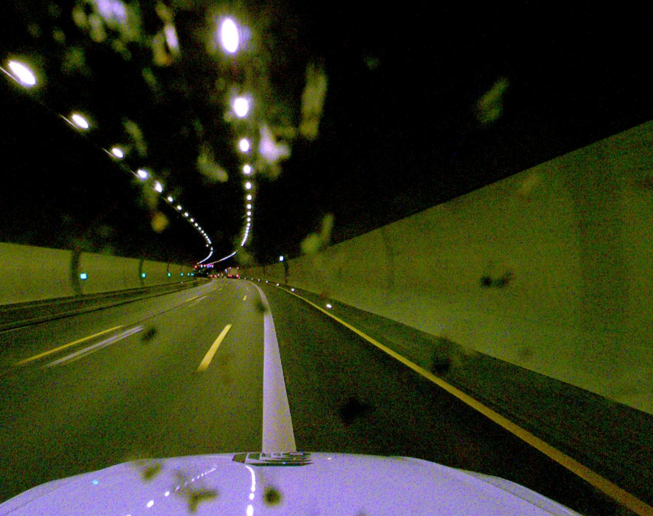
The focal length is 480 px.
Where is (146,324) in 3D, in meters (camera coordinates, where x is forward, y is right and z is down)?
(14.21, -5.62, 2.03)

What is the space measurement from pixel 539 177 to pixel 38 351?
373 inches

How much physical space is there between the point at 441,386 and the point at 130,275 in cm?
4441

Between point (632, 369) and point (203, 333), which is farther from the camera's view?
point (203, 333)

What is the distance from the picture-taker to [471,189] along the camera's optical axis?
9.50m

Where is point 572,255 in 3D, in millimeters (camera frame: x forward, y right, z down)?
(6993, 3257, -21)

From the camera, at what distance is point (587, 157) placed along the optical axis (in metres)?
6.39

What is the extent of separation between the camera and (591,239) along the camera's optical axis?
6.63 metres

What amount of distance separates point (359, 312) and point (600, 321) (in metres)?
11.3

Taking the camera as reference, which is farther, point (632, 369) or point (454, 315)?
point (454, 315)

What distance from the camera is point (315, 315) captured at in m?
17.2

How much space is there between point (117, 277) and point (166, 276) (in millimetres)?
27433

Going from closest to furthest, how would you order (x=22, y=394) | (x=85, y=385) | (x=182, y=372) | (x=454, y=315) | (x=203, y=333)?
(x=22, y=394) → (x=85, y=385) → (x=182, y=372) → (x=454, y=315) → (x=203, y=333)

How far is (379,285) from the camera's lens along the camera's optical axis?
17865 millimetres

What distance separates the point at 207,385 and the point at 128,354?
10.8 feet

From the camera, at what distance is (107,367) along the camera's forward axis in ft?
24.6

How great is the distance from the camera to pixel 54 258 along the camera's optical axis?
27282 millimetres

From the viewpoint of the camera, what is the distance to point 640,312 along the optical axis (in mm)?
5851

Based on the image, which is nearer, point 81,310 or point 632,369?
point 632,369

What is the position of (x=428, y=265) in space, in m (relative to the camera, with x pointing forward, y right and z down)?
(12.64, 2.49, 0.20)

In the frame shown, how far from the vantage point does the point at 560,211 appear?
7.19m

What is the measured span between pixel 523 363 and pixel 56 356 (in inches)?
319

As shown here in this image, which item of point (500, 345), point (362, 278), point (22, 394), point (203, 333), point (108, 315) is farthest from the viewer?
point (362, 278)
